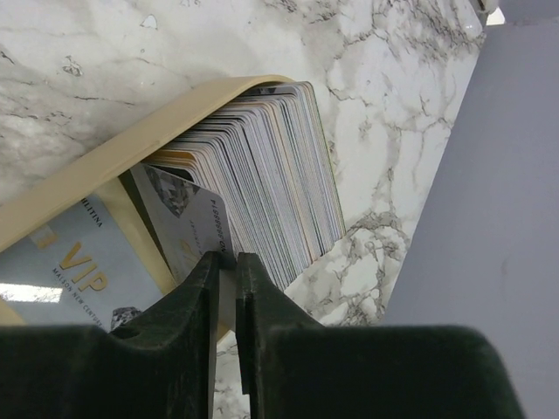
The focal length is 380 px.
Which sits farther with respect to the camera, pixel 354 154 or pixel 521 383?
pixel 521 383

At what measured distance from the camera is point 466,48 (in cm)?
37.9

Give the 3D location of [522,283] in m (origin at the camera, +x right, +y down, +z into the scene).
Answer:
(0.221, 0.067, 0.361)

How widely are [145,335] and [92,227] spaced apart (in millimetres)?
111

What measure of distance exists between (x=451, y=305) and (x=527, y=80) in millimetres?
242

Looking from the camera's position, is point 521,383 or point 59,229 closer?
point 59,229

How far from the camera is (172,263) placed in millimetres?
177

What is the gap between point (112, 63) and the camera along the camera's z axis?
15.6 cm

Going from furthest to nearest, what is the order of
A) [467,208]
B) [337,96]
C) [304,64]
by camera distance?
[467,208] > [337,96] > [304,64]

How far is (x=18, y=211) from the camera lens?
12.1cm

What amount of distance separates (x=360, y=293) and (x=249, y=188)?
0.787 feet

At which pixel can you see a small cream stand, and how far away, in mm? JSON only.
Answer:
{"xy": [40, 209], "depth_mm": 116}

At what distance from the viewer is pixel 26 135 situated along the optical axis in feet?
0.460

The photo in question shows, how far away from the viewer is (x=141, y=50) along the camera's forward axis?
0.538 feet

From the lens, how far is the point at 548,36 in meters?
0.405

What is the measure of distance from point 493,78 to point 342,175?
25.2cm

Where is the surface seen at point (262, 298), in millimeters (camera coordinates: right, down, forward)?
(-4, 22, 94)

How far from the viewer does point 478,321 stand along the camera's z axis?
376mm
